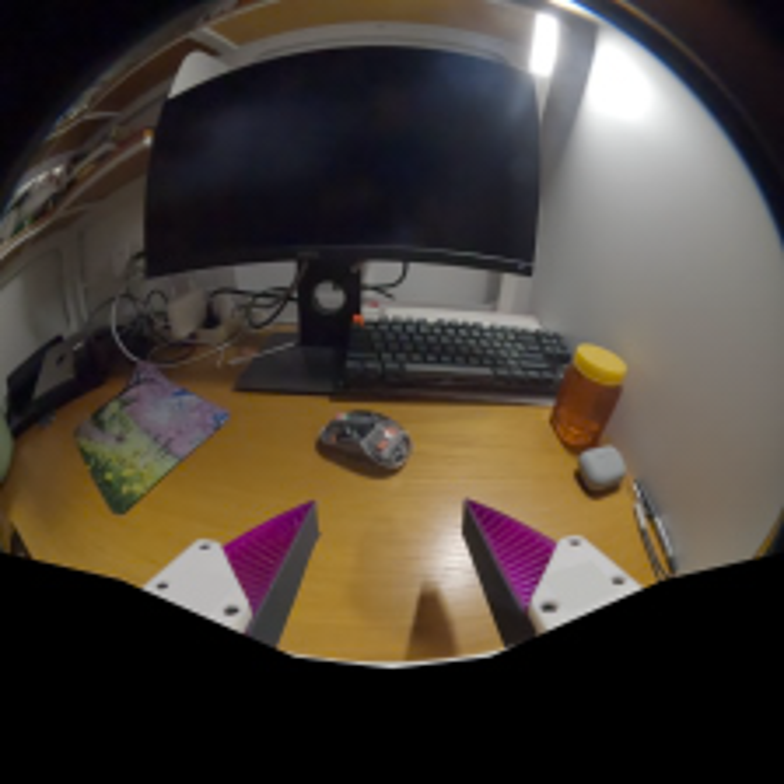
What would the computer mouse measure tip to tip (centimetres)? 8.9 centimeters
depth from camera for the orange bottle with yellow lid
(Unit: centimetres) 30.1 centimeters
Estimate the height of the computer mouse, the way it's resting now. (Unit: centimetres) 3.2 centimeters
